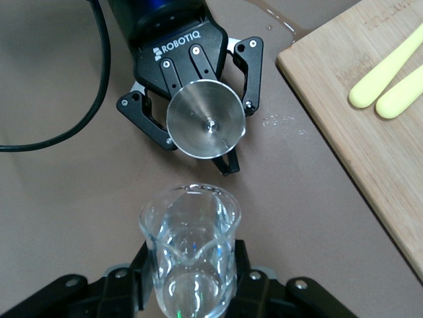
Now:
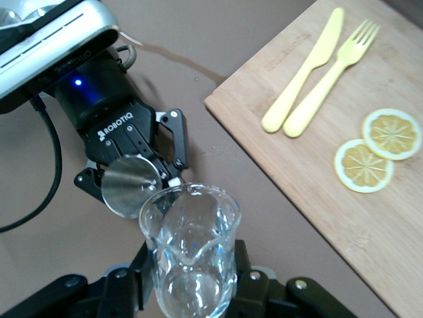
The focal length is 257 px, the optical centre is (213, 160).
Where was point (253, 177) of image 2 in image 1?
[321, 158]
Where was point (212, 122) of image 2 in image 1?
[280, 84]
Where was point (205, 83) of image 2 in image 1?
[279, 35]
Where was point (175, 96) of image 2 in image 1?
hidden
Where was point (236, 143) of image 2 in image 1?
[306, 114]
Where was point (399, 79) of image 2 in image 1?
out of view
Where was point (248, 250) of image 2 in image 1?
[300, 242]
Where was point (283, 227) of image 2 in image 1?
[346, 223]
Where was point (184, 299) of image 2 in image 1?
moved
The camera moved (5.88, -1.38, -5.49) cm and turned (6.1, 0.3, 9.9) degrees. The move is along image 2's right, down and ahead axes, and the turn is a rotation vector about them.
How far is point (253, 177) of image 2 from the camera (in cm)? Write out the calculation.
Match in image 1: (321, 158)
Lens distortion: small
Without the rotation = (321, 158) rotated by (-6.1, -0.3, -9.9) degrees = (320, 167)
Parallax in x = 320 - 253 = 67 px
Pixels from centre = 320 - 213 = 107 px
Depth = (focal length · move right - pixels from centre · move ahead) / parallax = (257 · 5.88 - 107 · (-5.49)) / 67 = (1511.16 - (-587.43)) / 67 = 2098.59 / 67 = 31.3 cm
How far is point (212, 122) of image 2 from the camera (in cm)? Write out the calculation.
Match in image 1: (280, 84)
Lens distortion: small
Without the rotation = (280, 84) rotated by (-6.1, -0.3, -9.9) degrees = (265, 103)
Parallax in x = 265 - 212 = 53 px
Pixels from centre = 265 - 213 = 52 px
Depth = (focal length · move right - pixels from centre · move ahead) / parallax = (257 · 5.88 - 52 · (-5.49)) / 53 = (1511.16 - (-285.48)) / 53 = 1796.64 / 53 = 33.9 cm
